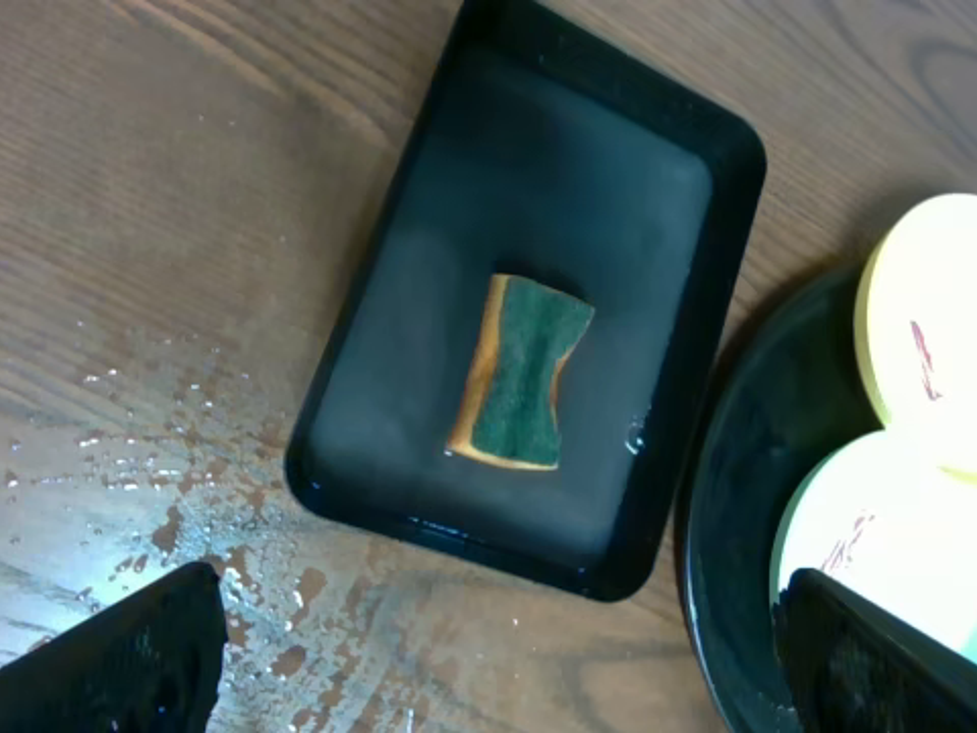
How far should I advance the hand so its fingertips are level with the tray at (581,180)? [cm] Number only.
31.1
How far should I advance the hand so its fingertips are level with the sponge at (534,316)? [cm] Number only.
23.4
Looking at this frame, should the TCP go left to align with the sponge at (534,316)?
no
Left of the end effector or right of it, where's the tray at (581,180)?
right
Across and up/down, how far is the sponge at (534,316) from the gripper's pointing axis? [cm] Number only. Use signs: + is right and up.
1.6, -4.9
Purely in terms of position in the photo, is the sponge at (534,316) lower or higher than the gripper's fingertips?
higher
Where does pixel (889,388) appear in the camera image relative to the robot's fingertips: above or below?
above
